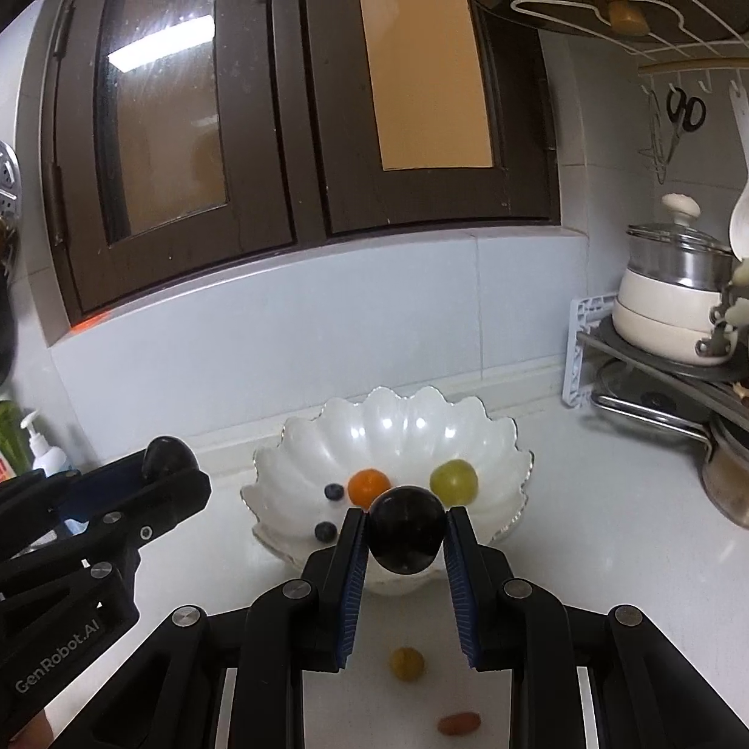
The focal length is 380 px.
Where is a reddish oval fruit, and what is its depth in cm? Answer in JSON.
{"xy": [459, 721], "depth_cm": 18.9}
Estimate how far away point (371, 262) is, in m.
0.41
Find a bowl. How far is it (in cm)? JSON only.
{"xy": [302, 460], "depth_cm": 42.5}
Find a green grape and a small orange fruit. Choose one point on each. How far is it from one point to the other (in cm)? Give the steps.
Green grape: at (453, 481), depth ≈ 35.5 cm
Small orange fruit: at (368, 487), depth ≈ 37.1 cm
Offset across the image ≈ 8.3 cm
Depth offset = 37.1 - 35.5 = 1.6 cm
Straight-line distance = √(offset across the image² + depth offset²) = √(8.3² + 1.6²) = 8.5 cm
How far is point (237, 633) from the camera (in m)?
0.06
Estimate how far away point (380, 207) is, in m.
0.43
